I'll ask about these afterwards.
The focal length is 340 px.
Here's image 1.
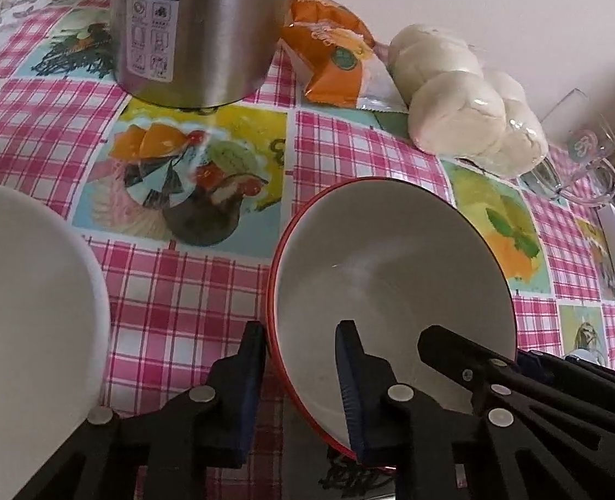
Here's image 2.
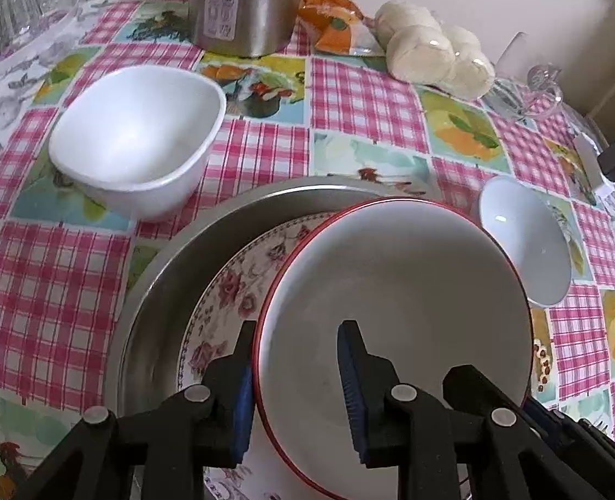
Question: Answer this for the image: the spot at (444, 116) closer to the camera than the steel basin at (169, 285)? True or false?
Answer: False.

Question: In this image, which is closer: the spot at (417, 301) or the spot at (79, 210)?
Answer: The spot at (417, 301), by the look of it.

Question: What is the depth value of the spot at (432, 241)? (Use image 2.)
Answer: About 0.138m from the camera.

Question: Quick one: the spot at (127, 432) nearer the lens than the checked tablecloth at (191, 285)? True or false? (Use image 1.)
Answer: True.

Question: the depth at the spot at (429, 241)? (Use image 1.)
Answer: It's about 0.157m away.

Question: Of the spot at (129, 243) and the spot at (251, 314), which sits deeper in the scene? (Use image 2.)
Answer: My answer is the spot at (129, 243).

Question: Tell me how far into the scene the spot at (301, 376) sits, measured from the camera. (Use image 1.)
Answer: Estimated at 0.141m.

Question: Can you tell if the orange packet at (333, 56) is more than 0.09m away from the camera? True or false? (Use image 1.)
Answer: True.

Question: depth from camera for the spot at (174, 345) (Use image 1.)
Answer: Roughly 0.141m.

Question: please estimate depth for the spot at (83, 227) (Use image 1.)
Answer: I'd say 0.146m.

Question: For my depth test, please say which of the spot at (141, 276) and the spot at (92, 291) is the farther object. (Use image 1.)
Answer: The spot at (141, 276) is further.

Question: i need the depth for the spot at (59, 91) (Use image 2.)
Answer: It's about 0.247m away.

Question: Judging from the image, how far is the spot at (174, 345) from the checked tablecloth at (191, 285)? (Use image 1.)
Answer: 0.031m

